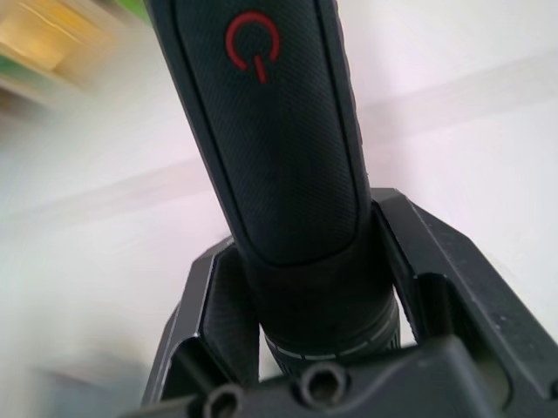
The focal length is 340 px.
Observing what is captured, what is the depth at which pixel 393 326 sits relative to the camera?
8.3 centimetres

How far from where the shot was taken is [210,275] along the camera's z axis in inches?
2.79

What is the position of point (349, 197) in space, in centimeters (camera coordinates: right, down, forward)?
(1.3, -0.2, 6.5)

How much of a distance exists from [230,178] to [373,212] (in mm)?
31

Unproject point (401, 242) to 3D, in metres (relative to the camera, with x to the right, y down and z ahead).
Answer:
(0.022, 0.007, 0.063)

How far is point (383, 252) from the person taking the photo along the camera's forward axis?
2.87 inches

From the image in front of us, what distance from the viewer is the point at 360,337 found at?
3.02 inches

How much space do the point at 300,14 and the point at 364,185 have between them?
0.107 feet

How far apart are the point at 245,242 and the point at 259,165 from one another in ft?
0.056

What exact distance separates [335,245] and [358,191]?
0.012 m

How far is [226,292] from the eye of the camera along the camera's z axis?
0.072 metres

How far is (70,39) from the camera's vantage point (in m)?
0.326

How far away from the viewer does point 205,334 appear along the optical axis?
6.1cm

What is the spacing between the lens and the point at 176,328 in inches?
2.47

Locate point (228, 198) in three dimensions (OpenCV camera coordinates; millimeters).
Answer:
(-10, -1, 64)

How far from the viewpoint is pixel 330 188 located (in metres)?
0.063

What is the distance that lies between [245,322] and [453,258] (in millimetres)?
45

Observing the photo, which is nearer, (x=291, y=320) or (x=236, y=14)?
(x=236, y=14)

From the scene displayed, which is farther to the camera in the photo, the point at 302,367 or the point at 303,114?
the point at 302,367

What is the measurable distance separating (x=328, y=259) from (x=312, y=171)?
0.019 m
